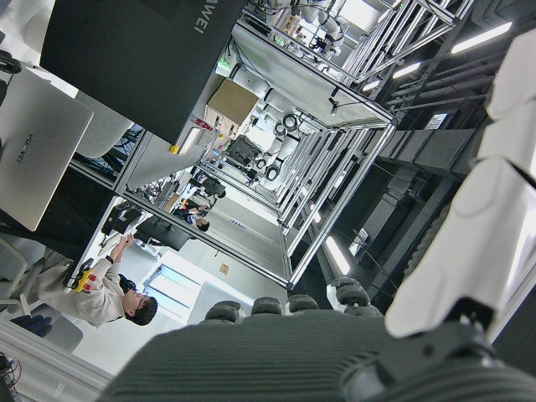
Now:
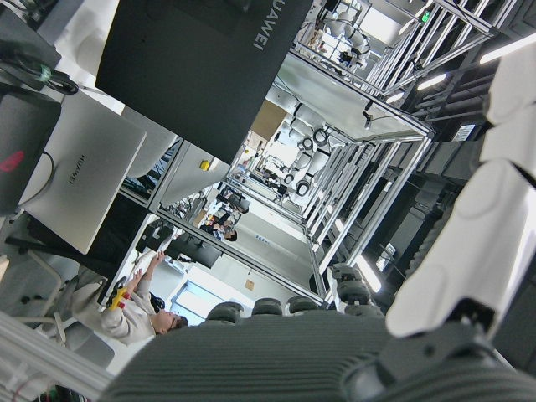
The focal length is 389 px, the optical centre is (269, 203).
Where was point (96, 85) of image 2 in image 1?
[41, 64]
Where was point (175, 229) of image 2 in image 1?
[144, 212]
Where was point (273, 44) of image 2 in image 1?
[213, 28]
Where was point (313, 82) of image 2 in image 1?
[283, 67]
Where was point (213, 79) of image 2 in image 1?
[155, 61]
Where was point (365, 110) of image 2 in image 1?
[331, 97]
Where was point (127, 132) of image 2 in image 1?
[73, 112]
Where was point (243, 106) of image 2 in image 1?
[185, 89]
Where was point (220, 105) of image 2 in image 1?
[163, 87]
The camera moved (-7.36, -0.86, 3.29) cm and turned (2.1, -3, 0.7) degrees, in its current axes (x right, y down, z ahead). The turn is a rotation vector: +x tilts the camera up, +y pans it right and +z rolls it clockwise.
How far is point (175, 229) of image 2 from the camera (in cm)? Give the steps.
Same point in image 1: (144, 212)
Lens distortion: small
With the camera's turn undone = (144, 212) rotated by (-2.1, 3, -0.7) degrees = (166, 227)
Shift in x = 166 − 175 = -9 px, too small to triangulate
Depth by eye ≈ 258.4 cm
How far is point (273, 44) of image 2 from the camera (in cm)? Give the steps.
Same point in image 1: (213, 28)
Lens distortion: small
With the camera's turn undone = (213, 28) rotated by (-2.1, 3, -0.7) degrees = (232, 46)
Shift in x = 232 − 273 = -41 px
Pixels from centre = 232 − 269 = -37 px
Depth = (focal length × move right − pixels from centre × move ahead) / shift = (389 × (-7.36) − (-37) × 3.29) / (-41) = (-2863.04 − (-121.73)) / (-41) = -2741.31 / (-41) = 66.9 cm
